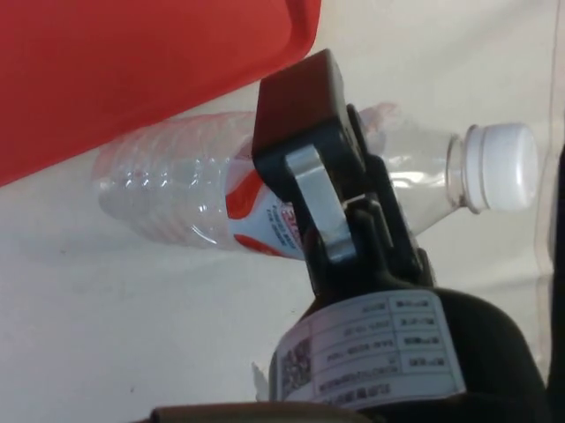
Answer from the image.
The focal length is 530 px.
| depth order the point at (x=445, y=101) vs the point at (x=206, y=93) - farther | the point at (x=445, y=101) |
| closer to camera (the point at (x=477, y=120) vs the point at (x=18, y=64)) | the point at (x=18, y=64) |
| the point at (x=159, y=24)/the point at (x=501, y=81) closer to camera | the point at (x=159, y=24) |
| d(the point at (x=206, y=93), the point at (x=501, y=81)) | 0.291 meters |
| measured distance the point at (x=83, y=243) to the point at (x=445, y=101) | 0.378 meters |
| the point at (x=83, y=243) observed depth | 0.522 meters |
